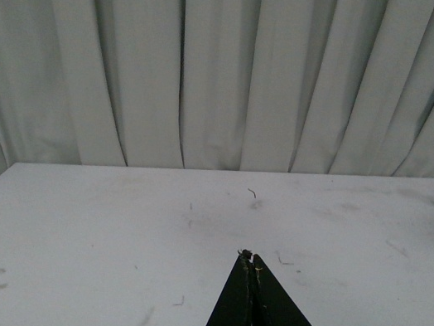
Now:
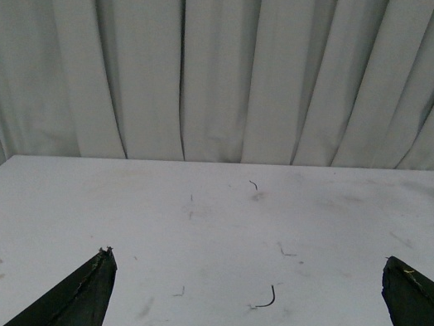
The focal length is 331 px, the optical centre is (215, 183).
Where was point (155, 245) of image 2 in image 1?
[155, 254]
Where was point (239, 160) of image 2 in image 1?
[238, 168]
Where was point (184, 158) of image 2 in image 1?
[183, 166]
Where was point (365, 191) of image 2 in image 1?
[362, 198]
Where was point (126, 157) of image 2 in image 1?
[126, 164]
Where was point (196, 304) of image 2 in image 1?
[196, 313]
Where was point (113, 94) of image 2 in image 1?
[113, 103]
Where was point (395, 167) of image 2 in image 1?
[392, 174]
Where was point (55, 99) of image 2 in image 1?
[56, 107]
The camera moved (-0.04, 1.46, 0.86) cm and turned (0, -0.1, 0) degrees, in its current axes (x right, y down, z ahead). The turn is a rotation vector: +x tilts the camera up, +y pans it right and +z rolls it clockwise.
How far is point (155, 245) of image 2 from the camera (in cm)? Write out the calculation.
Match in image 1: (155, 254)
Lens distortion: small
Without the rotation = (155, 254) rotated by (0, 0.1, 0) degrees = (156, 254)
Disparity in y = 254 - 245 = 9 px, too small to triangulate
Depth by eye ≈ 48.2 cm
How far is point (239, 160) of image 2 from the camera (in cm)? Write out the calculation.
Match in image 1: (238, 168)
Lens distortion: small
Without the rotation = (238, 168) rotated by (0, 0.1, 0) degrees = (239, 168)
Disparity in y = 168 - 160 = 8 px, too small to triangulate
Depth by eye ≈ 70.1 cm
